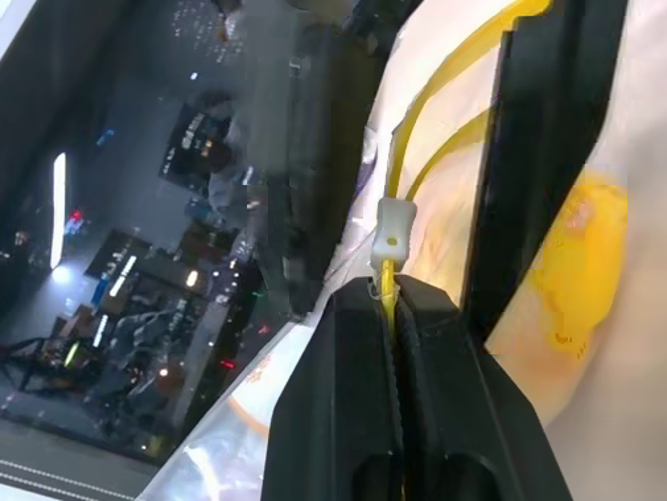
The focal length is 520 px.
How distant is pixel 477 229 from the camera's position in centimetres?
8.3

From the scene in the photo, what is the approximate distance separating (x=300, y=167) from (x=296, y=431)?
39 millimetres

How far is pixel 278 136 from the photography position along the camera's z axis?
8.1cm

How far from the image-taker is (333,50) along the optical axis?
81 millimetres

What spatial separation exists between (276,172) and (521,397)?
4.8cm

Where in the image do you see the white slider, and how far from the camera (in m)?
(396, 229), 0.101 m

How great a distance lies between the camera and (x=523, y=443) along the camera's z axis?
6.1 cm

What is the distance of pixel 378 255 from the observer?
0.099 m

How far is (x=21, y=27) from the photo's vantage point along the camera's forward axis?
0.870m

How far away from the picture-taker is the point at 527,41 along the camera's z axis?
0.080 metres

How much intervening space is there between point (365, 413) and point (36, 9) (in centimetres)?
106.4

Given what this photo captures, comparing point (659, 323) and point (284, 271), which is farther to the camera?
point (659, 323)

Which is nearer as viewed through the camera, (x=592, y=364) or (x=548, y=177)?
(x=548, y=177)

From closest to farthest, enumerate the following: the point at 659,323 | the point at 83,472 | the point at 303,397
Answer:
the point at 303,397 → the point at 659,323 → the point at 83,472

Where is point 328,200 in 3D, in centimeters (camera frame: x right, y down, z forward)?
(-0.1, -0.8, 8.3)

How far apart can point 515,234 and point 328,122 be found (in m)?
0.034

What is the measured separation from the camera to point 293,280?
8.2 cm

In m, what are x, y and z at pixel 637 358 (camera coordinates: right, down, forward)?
(0.102, 0.037, 0.175)
